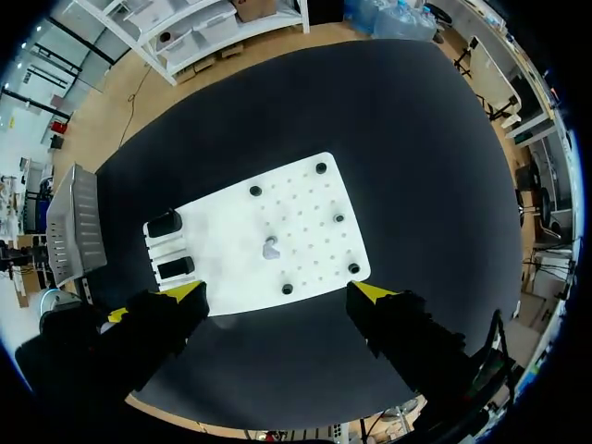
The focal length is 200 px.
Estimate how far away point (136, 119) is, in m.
1.202
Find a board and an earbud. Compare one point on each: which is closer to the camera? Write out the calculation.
Board: at (305, 199), depth ~ 22.2 cm
Earbud: at (271, 248), depth ~ 19.5 cm
Compare the depths: 19.5 < 22.2
Closer to the camera: earbud
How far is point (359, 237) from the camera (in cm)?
21.2
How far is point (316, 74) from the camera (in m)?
0.232
